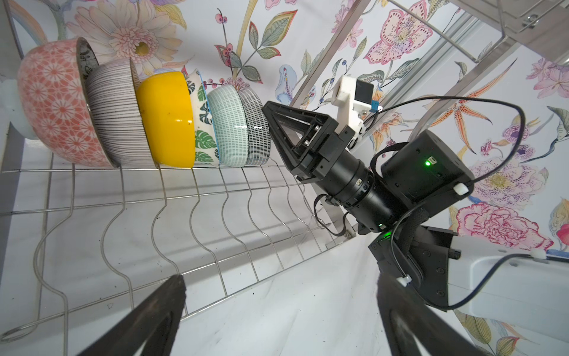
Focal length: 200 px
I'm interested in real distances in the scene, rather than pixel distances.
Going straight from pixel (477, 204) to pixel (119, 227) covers 70.5 cm.
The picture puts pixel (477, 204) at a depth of 48.2 cm.
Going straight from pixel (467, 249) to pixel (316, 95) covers 45.4 cm.
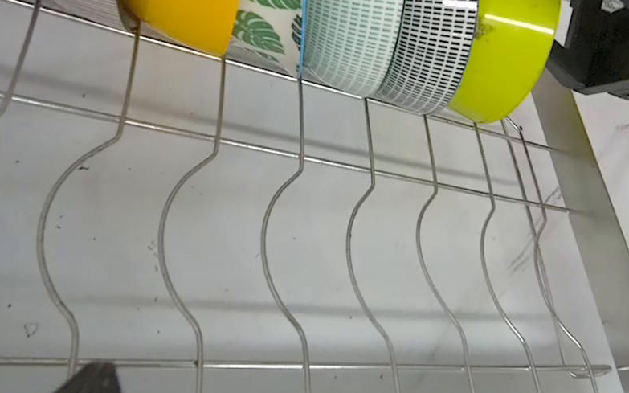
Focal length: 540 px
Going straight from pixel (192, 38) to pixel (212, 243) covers 8.5 cm.
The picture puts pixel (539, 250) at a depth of 34.4 cm.
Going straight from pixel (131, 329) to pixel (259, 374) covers 5.4 cm.
